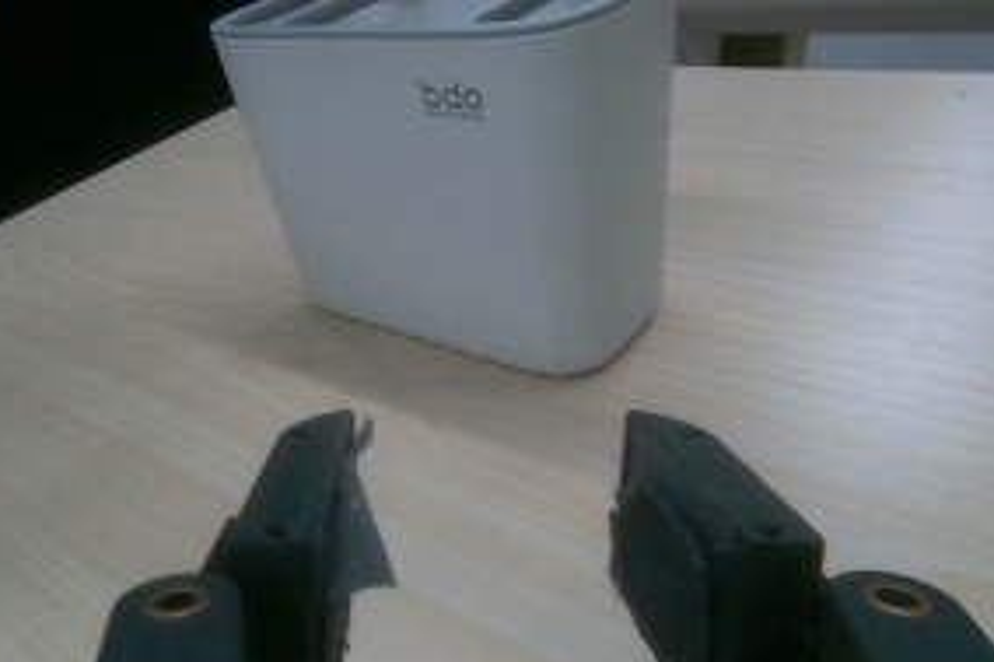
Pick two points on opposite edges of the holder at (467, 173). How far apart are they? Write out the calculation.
True size ≈ 14.1 cm
Opposite edges: (267, 187), (666, 187)
Size in the image = 666 - 267 = 399 px
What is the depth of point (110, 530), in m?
0.24
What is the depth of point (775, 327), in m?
0.26
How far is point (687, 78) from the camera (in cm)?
45.7
